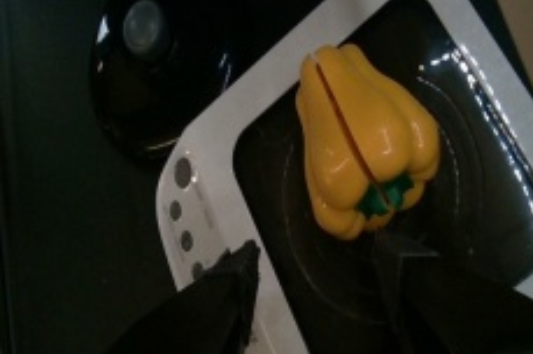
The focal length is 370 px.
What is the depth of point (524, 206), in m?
0.152
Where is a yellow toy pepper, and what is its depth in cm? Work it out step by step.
Pixel: (371, 150)
Edge pixels: (306, 147), (435, 130)
Apparent size = sqrt((435 - 306)**2 + (147 - 130)**2) = 130 px
Real size ~ 4.8 cm
Depth = focal length * real size / apparent size = 370 * 4.8 / 130 = 13.7 cm
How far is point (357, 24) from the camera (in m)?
0.177
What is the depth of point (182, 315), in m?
0.092
